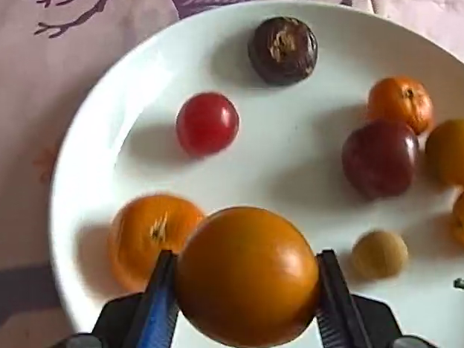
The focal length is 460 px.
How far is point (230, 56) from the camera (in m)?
0.263
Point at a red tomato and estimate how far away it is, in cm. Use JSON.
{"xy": [207, 123], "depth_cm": 21.7}
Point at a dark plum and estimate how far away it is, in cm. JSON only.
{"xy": [380, 160], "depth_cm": 20.9}
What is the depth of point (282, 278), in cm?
10.2
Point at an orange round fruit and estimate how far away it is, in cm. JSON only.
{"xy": [247, 274], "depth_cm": 10.0}
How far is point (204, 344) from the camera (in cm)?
18.1
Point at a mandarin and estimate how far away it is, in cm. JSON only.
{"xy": [144, 242], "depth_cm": 17.0}
